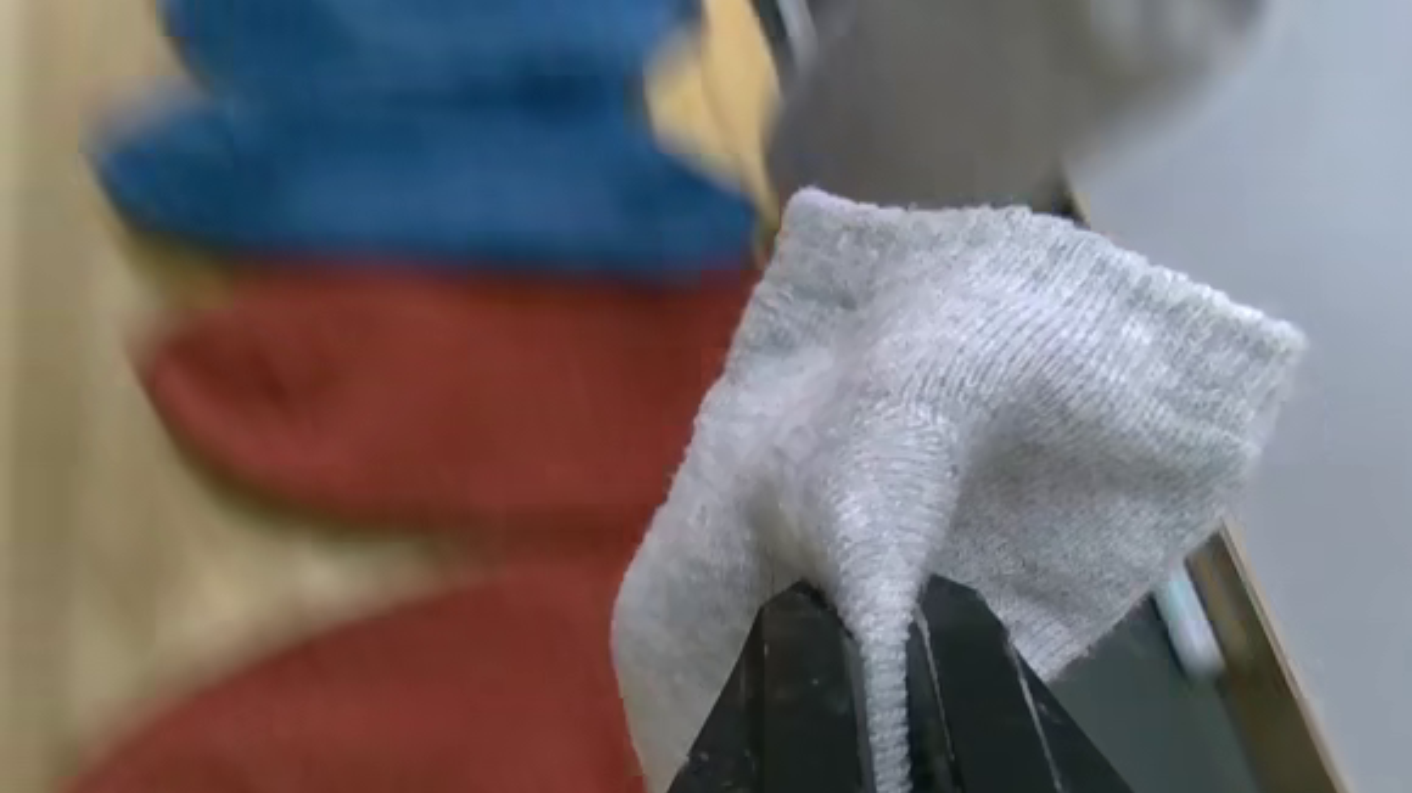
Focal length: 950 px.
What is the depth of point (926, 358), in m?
0.09
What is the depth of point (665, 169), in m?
0.31
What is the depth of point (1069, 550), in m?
0.10
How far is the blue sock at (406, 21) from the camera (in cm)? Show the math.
True span ≈ 17.0 cm
Edge pixels: (163, 18), (692, 25)
Span in the image = sqrt((692 - 163)^2 + (25 - 18)^2) = 529 px
Distance from the camera = focal length * true span / span in the image = 950 * 17.0 / 529 = 30.5 cm
